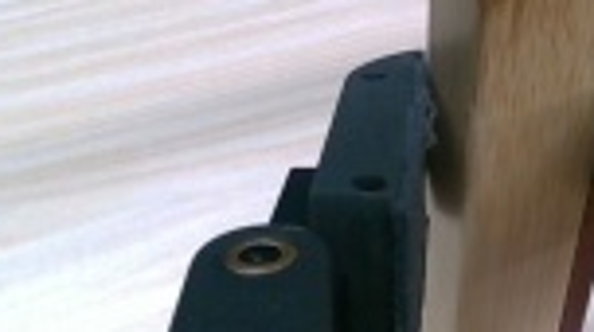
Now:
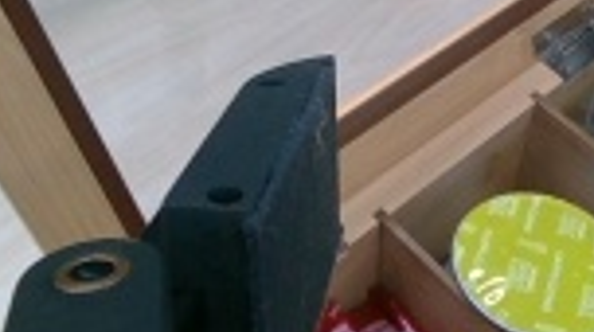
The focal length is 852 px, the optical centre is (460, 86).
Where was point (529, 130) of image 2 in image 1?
out of view
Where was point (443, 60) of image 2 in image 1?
out of view
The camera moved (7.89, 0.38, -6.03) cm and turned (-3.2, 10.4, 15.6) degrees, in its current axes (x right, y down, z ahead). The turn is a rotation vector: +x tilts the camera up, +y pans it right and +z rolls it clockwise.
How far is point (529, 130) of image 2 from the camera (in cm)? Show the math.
Same point in image 1: out of view, so can't triangulate
Estimated depth ~ 29.0 cm
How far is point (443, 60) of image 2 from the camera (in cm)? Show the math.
Same point in image 1: out of view, so can't triangulate
Estimated depth ~ 27.4 cm
